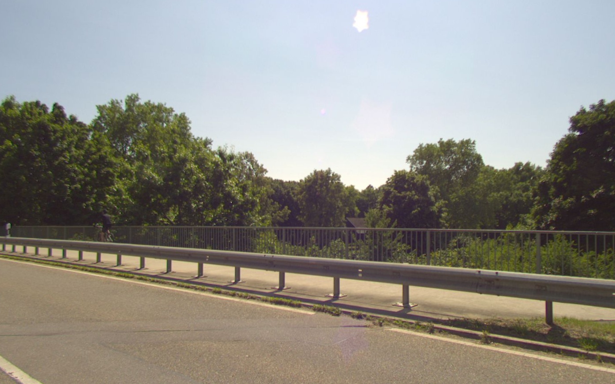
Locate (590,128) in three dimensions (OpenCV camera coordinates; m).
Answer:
(20.42, -4.44, 31.96)

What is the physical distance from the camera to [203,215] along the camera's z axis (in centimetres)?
2903

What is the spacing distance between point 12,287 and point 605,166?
115 feet

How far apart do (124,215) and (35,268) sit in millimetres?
13307

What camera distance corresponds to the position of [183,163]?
25.3 m

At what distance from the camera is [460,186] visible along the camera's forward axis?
243 ft

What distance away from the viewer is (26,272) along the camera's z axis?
11.8m

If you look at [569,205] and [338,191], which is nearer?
[569,205]

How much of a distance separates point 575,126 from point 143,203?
30276mm

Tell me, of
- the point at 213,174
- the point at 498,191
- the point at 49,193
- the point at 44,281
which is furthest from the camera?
the point at 498,191

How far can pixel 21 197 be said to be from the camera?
33539mm

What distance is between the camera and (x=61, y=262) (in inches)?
526

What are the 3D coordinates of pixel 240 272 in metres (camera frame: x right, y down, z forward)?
(-1.62, 1.89, 10.67)

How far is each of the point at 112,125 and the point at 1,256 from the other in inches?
1548

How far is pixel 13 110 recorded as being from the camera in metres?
36.9

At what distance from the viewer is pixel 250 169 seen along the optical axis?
65.2 m

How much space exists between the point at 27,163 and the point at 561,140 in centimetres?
4055

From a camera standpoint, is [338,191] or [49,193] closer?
[49,193]

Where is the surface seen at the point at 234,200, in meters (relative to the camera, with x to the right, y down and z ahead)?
(-4.00, 0.49, 24.54)

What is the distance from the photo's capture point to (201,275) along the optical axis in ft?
32.9

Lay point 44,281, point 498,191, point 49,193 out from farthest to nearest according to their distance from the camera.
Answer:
point 498,191 > point 49,193 > point 44,281

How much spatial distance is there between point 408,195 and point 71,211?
3078cm

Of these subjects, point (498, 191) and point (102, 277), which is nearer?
point (102, 277)
